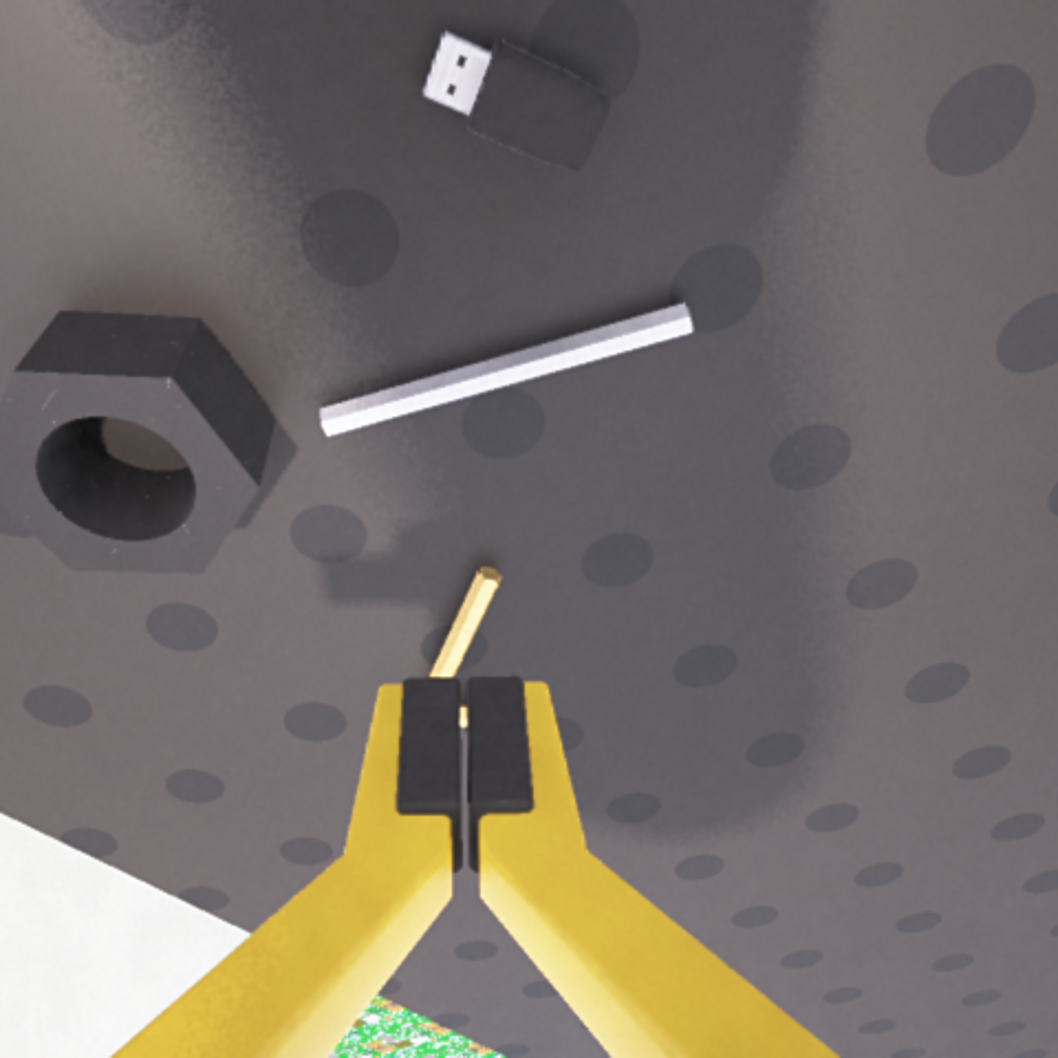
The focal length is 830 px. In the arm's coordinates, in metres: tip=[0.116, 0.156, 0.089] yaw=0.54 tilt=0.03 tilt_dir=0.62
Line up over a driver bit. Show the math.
Driver bit: at (508, 369)
Where the gripper would land: (445, 399)
Gap right in the picture: about 0.010 m
Gap up in the picture: about 0.008 m
Picture right, in the arm's axes = (cos(yaw), sin(yaw)) = (cos(0.54), sin(0.54)) = (0.858, 0.514)
Picture up, in the arm's axes = (-sin(yaw), cos(yaw)) = (-0.514, 0.858)
Move = gap right * picture right + gap up * picture up = 0.010 * (0.858, 0.514) + 0.008 * (-0.514, 0.858) = (0.004, 0.012) m
New position = tip + move = (0.116, 0.156) + (0.004, 0.012) = (0.120, 0.168) m
Length of the move = sqrt(0.004^2 + 0.012^2) = 0.013 m
Lined up to begin with (within 0.02 m)? 0.013 < 0.02, so yes
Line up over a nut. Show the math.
Nut: at (102, 488)
Where the gripper would land: (445, 399)
Gap right in the picture: about -0.061 m
Gap up in the picture: about -0.010 m
Picture right, in the arm's axes = (cos(yaw), sin(yaw)) = (cos(0.54), sin(0.54)) = (0.858, 0.514)
Picture up, in the arm's axes = (-sin(yaw), cos(yaw)) = (-0.514, 0.858)
Move = gap right * picture right + gap up * picture up = -0.061 * (0.858, 0.514) + (-0.010) * (-0.514, 0.858) = (-0.047, -0.040) m
New position = tip + move = (0.116, 0.156) + (-0.047, -0.040) = (0.069, 0.116) m
Length of the move = sqrt((-0.047)^2 + (-0.040)^2) = 0.062 m
Lined up to begin with (within 0.02 m)? 0.062 >= 0.02, so no
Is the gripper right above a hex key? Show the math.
Hex key: at (466, 627)
Where the gripper would land: (445, 399)
Gap right in the picture: about 0.003 m
Gap up in the picture: about -0.053 m
Picture right, in the arm's axes = (cos(yaw), sin(yaw)) = (cos(0.54), sin(0.54)) = (0.858, 0.514)
Picture up, in the arm's axes = (-sin(yaw), cos(yaw)) = (-0.514, 0.858)
Move = gap right * picture right + gap up * picture up = 0.003 * (0.858, 0.514) + (-0.053) * (-0.514, 0.858) = (0.030, -0.044) m
New position = tip + move = (0.116, 0.156) + (0.030, -0.044) = (0.146, 0.112) m
Length of the move = sqrt(0.030^2 + (-0.044)^2) = 0.053 m
Lined up (within 0.02 m)? 0.053 >= 0.02, so no
